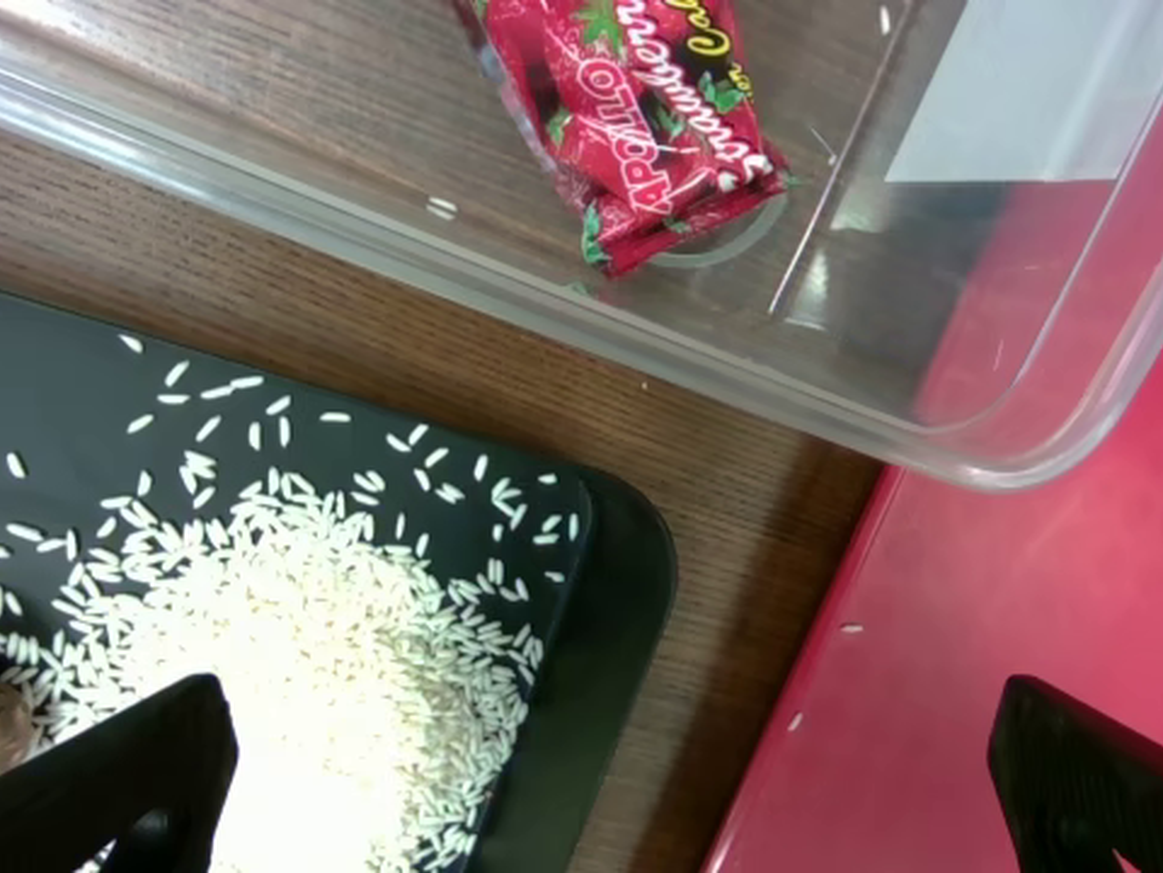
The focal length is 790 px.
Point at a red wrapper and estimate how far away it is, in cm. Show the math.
Pixel: (626, 93)
Edge pixels: (529, 142), (738, 40)
Size in the image = √((738 − 529)² + (142 − 40)²) = 233 px
Real size ≈ 4.6 cm
Distance = focal length × real size / size in the image = 790 × 4.6 / 233 = 15.6 cm
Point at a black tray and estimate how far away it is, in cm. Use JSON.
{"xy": [18, 377], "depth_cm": 16.4}
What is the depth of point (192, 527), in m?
0.179
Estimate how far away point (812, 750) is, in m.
0.234
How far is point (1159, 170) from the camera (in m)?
0.109
